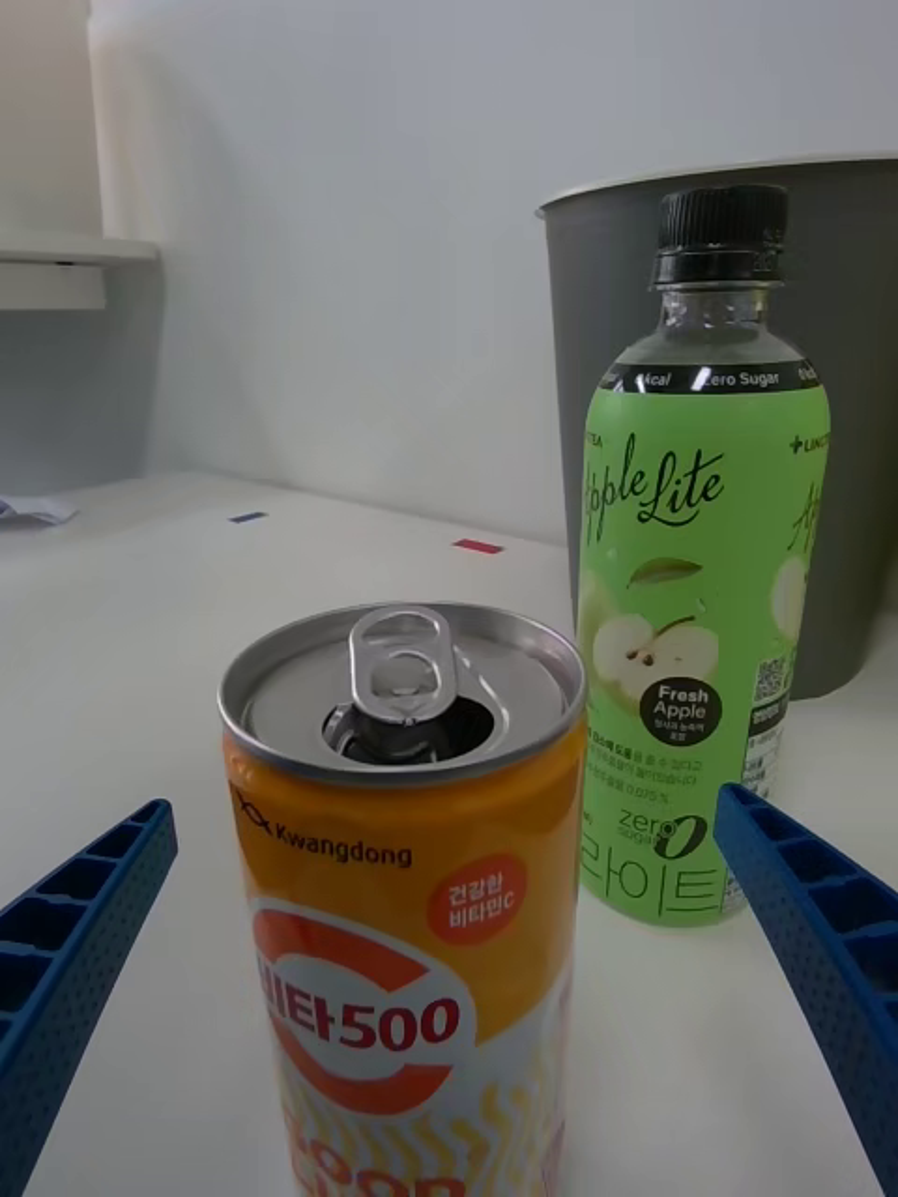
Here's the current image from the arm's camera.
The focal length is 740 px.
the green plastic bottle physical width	5.9 centimeters.
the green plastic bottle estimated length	20.4 centimeters.
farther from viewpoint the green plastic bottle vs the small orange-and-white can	The green plastic bottle.
